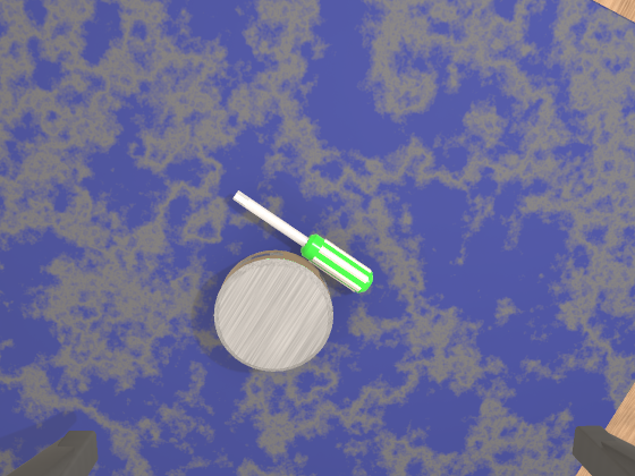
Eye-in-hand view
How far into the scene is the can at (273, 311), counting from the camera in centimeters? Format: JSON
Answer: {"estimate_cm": 34.3}
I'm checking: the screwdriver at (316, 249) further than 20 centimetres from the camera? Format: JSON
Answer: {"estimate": true}
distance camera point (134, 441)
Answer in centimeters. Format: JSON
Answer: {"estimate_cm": 39.5}
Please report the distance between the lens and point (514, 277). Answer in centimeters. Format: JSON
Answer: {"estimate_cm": 38.5}
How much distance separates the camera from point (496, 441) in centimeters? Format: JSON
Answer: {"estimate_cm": 41.3}
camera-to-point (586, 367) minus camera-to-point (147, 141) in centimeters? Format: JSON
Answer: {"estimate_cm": 5.4}
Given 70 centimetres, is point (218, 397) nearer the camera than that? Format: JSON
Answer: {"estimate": true}
